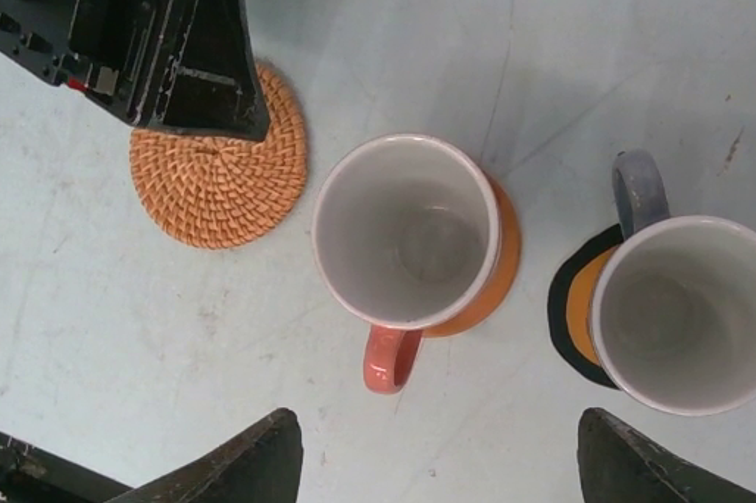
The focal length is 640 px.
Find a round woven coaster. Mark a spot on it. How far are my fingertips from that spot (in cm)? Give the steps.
Where the fingertips would meet: at (436, 418), depth ≈ 14.9 cm
Round woven coaster: at (219, 186), depth ≈ 33.0 cm
Ahead = object depth - fingertip depth = 33.0 - 14.9 = 18.1 cm
Right of the fingertips ≈ -11.4 cm
Down from the fingertips ≈ -10.0 cm
Distance = √(ahead² + right² + down²) = √(18.1² + (-11.4)² + (-10.0)²) = 23.6 cm
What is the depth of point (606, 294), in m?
0.23
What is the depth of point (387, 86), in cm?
31.6
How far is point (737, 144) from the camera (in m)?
0.29
